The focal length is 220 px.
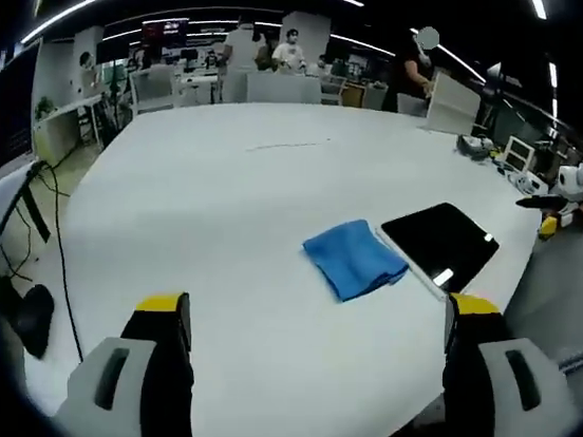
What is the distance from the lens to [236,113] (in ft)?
3.02

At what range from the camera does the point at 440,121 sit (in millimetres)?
1073

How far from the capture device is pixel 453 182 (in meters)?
0.53

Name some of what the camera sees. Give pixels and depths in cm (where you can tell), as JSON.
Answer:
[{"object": "dark rectangular mirror", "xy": [443, 243]}, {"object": "blue folded cleaning cloth", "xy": [354, 259], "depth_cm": 25.8}, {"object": "white table", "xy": [231, 201], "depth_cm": 38.5}]

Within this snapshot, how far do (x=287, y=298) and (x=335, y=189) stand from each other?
256 mm

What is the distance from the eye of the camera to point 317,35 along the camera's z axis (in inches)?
146.84

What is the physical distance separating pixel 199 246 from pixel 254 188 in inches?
6.70

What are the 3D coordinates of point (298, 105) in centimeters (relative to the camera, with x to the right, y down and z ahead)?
(2.8, -64.7, 116.7)

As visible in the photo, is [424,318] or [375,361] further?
[424,318]

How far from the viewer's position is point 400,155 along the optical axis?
0.64 m

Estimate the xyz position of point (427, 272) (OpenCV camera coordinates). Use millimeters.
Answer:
(186, 79, 265)

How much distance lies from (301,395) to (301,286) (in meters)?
0.13

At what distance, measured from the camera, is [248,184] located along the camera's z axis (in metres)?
0.43

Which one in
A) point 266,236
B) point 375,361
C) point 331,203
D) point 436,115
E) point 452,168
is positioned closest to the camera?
point 375,361

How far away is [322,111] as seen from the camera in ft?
3.53

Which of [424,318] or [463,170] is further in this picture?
[463,170]

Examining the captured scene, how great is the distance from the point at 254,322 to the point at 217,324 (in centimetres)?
4.0

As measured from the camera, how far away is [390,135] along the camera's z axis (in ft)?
2.73
